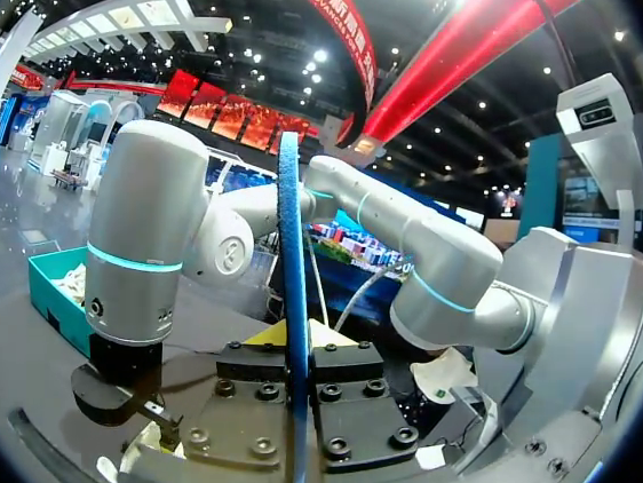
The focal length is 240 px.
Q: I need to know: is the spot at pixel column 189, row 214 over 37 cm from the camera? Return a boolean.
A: false
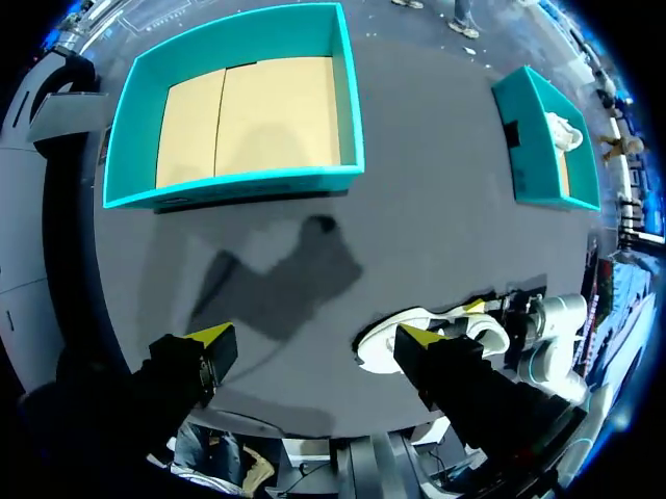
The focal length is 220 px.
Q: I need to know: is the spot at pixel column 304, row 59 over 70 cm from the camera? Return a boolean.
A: false
